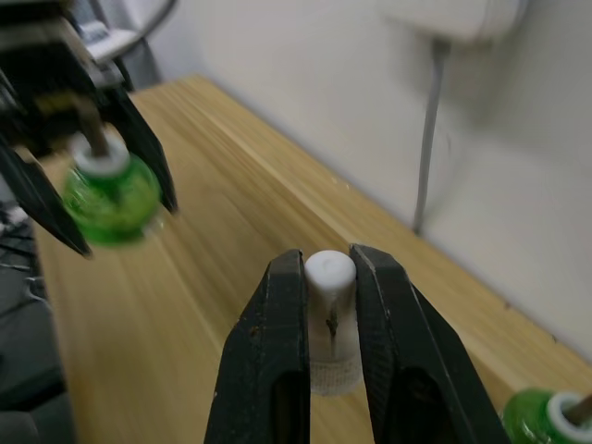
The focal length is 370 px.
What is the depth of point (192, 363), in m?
0.249
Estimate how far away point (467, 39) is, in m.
0.174
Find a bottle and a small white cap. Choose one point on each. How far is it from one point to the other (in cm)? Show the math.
Bottle: at (112, 191), depth ~ 15.8 cm
Small white cap: at (109, 166), depth ~ 16.2 cm
Difference across the image ~ 1.2 cm
Depth difference = 16.2 - 15.8 = 0.4 cm
Straight-line distance = sqrt(difference across the image**2 + depth difference**2) = sqrt(1.2**2 + 0.4**2) = 1.3 cm
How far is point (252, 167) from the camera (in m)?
0.412
